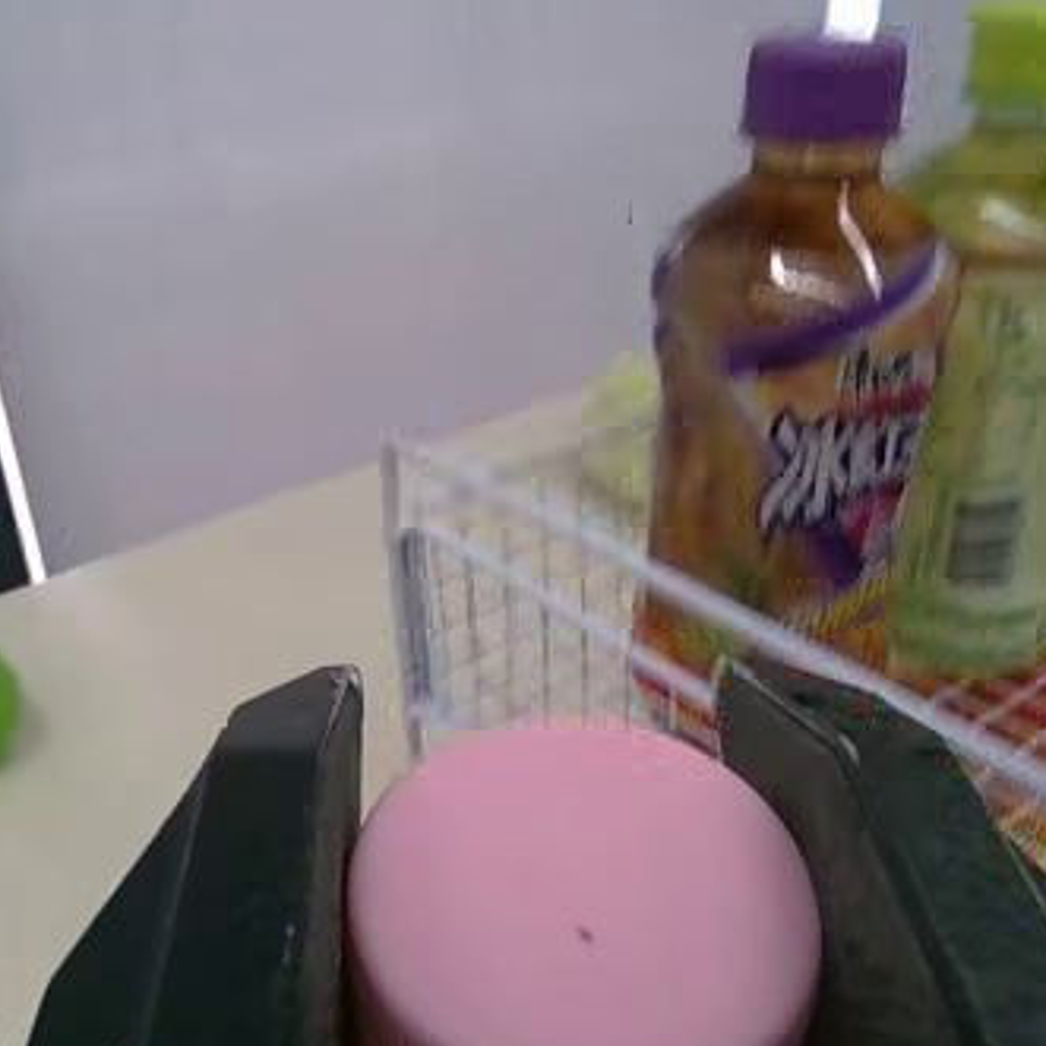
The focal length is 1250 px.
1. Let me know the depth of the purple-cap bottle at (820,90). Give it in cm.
23.0 cm
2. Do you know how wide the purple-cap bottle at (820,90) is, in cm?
1.9 cm
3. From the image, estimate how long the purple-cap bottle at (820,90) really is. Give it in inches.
1.1 in
